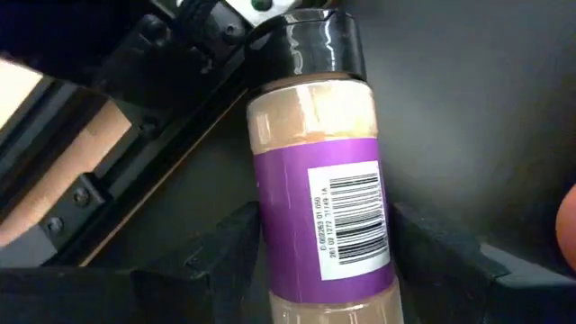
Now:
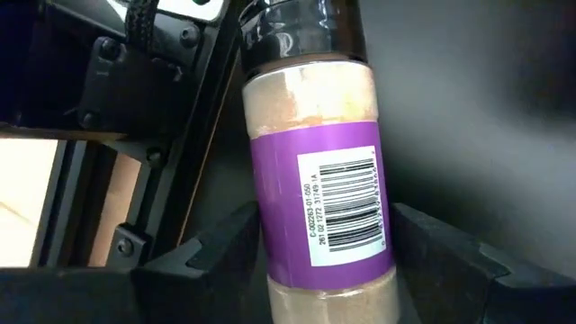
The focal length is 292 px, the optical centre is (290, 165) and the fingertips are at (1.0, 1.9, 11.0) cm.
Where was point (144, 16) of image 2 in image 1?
[204, 3]
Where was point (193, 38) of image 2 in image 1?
[236, 36]
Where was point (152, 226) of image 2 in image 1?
[117, 188]
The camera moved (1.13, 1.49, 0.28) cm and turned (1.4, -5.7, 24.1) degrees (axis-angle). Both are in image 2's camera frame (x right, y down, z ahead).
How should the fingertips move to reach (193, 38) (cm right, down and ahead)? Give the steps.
Match in image 1: (236, 36)
Lens distortion: small
Without the rotation = (236, 36) rotated by (-1.4, 5.7, -24.1) degrees = (220, 73)
Parallax in y = 73 - 38 = 35 px
Pixels from centre = 73 - 165 = -92 px
Depth = (focal length * move down - pixels from centre * move ahead) / parallax = (292 * 1.49 - (-92) * 0.28) / 35 = (435.08 - (-25.76)) / 35 = 460.84 / 35 = 13.2 cm
Right of the camera = (x - centre x) * depth / focal length = (193 - 290) * 13.2 / 292 = -4.4 cm
Down from the camera = (y - centre y) * depth / focal length = (38 - 165) * 13.2 / 292 = -5.7 cm
From the fingertips = (right, down, depth) - fingertips = (-4.4, -5.7, 13.2) - (1.0, 1.9, 11.0) = (-5.4, -7.6, 2.2) cm
Would closing now pinch that exact spot? no
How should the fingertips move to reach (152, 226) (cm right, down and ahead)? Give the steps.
Match in image 1: (117, 188)
Lens distortion: small
Without the rotation = (117, 188) rotated by (-1.4, 5.7, -24.1) degrees = (177, 254)
Parallax in y = 254 - 226 = 28 px
Pixels from centre = 254 - 165 = 89 px
Depth = (focal length * move down - pixels from centre * move ahead) / parallax = (292 * 1.49 - 89 * 0.28) / 28 = (435.08 - 24.92) / 28 = 410.16 / 28 = 14.6 cm
Right of the camera = (x - centre x) * depth / focal length = (152 - 290) * 14.6 / 292 = -6.9 cm
Down from the camera = (y - centre y) * depth / focal length = (226 - 165) * 14.6 / 292 = 3.1 cm
From the fingertips = (right, down, depth) - fingertips = (-6.9, 3.1, 14.6) - (1.0, 1.9, 11.0) = (-7.9, 1.2, 3.6) cm
Would closing now pinch that exact spot? no
